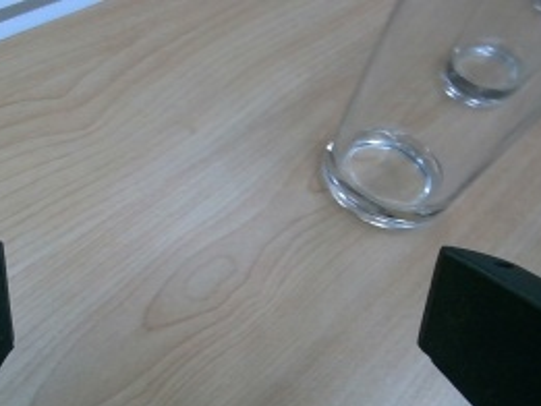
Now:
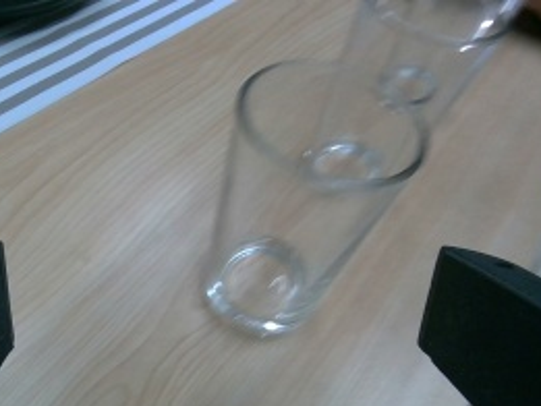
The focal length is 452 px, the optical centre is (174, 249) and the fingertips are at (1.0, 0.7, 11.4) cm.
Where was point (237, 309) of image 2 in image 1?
[358, 199]
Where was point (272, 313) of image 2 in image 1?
[398, 209]
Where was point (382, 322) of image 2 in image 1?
[524, 235]
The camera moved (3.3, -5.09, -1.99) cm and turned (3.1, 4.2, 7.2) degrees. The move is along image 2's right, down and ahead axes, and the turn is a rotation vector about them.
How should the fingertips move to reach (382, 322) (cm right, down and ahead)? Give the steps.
Same point in image 1: (524, 235)
Lens distortion: small
With the camera's turn undone = (524, 235) rotated by (-3.1, -4.2, -7.2) degrees = (470, 220)
Parallax in y = 220 - 322 = -102 px
Pixels from centre = 220 - 249 = -29 px
Depth = (focal length · move down - pixels from centre · move ahead) / parallax = (452 · (-5.09) - (-29) · (-1.99)) / (-102) = (-2300.68 - 57.71) / (-102) = -2358.39 / (-102) = 23.1 cm
Right of the camera = (x - centre x) · depth / focal length = (382 - 174) · 23.1 / 452 = 10.6 cm
Down from the camera = (y - centre y) · depth / focal length = (322 - 249) · 23.1 / 452 = 3.7 cm
From the fingertips = (right, down, depth) - fingertips = (10.6, 3.7, 23.1) - (1.0, 0.7, 11.4) = (9.6, 3.0, 11.7) cm
Would the fingertips close on that exact spot? no
